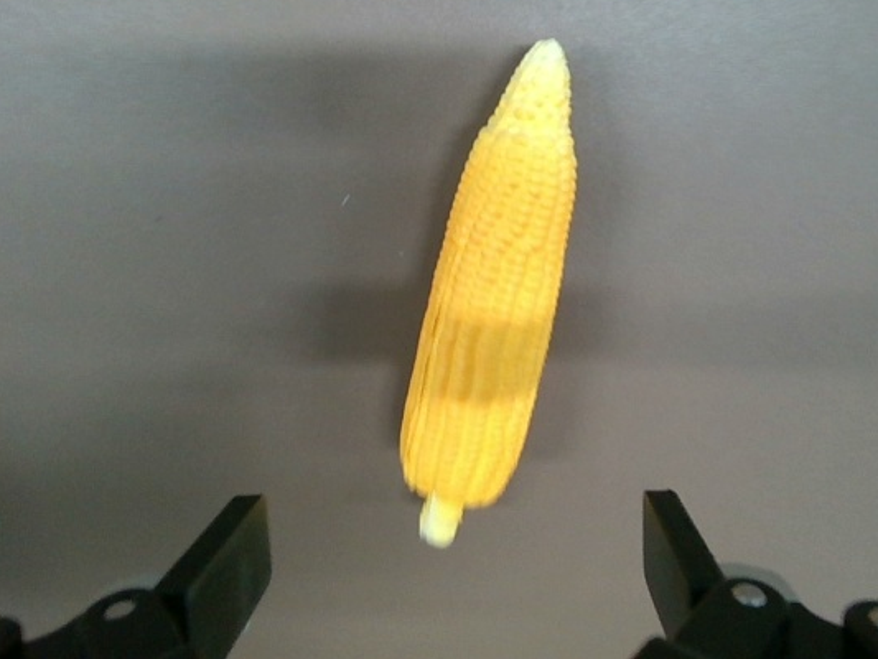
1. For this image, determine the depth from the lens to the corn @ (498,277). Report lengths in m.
0.221
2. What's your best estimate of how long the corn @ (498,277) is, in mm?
208
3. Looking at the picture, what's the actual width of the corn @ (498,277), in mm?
46
